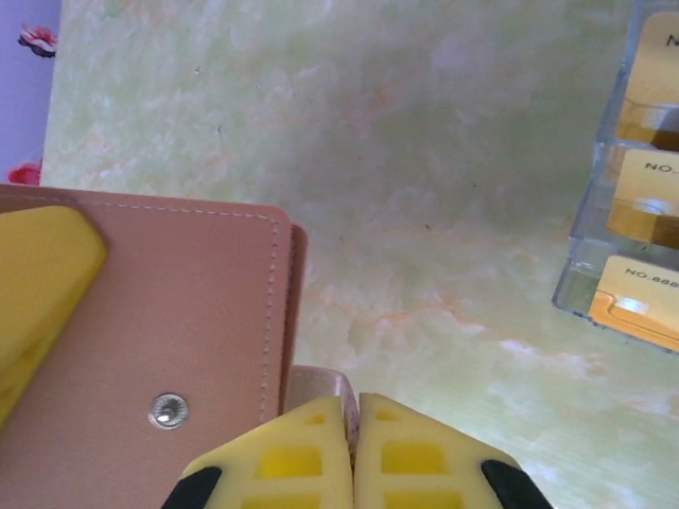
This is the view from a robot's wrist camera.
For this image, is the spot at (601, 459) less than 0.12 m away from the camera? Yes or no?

no

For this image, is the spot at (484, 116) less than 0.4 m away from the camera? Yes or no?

yes

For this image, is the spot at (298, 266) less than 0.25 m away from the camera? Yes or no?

yes

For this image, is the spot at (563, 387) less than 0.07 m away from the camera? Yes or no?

no

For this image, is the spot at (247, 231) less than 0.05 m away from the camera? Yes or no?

no

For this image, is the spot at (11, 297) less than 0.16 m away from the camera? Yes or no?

yes

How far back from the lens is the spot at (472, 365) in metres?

around 0.197 m

